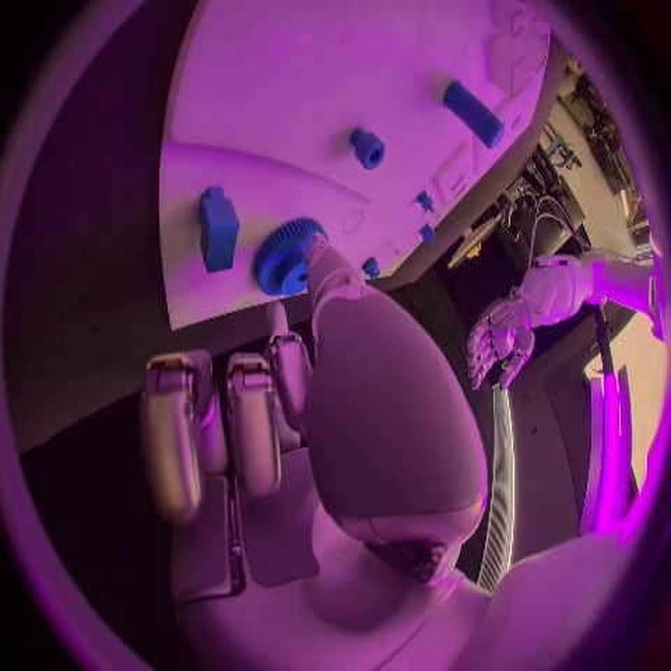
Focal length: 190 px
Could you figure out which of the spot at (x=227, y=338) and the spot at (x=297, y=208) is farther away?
the spot at (x=227, y=338)

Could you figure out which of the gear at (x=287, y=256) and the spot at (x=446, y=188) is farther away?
the spot at (x=446, y=188)

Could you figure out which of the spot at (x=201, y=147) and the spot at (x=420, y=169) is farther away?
the spot at (x=420, y=169)

